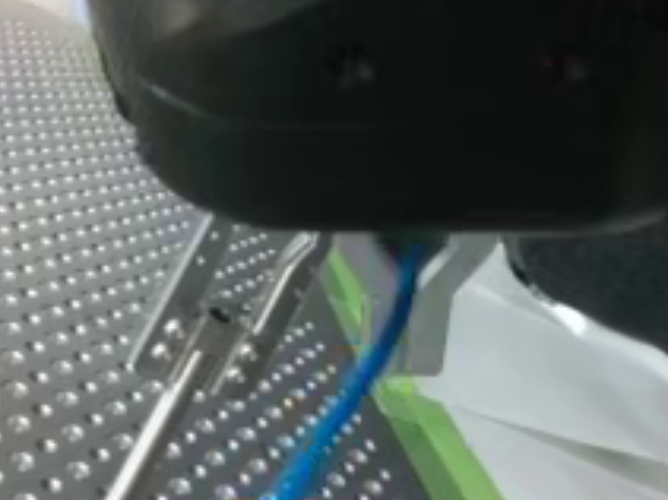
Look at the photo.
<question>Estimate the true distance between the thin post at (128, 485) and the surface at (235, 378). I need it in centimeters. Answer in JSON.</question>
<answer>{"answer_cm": 3.8}</answer>
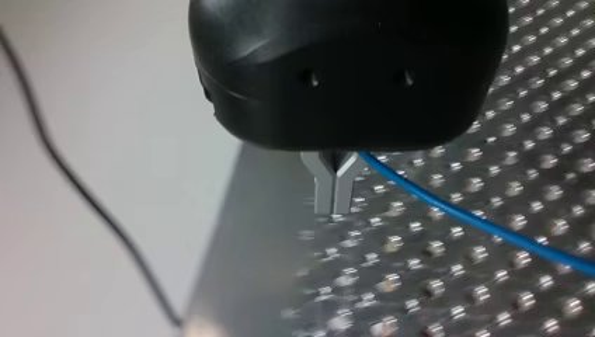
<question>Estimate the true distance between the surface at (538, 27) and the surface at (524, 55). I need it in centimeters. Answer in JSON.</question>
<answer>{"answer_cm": 3.3}</answer>
